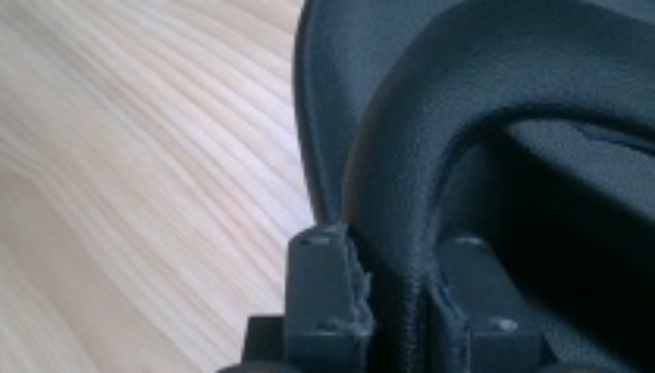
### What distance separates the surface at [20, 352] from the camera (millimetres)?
224

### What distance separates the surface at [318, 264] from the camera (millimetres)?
92

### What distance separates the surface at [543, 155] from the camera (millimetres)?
125

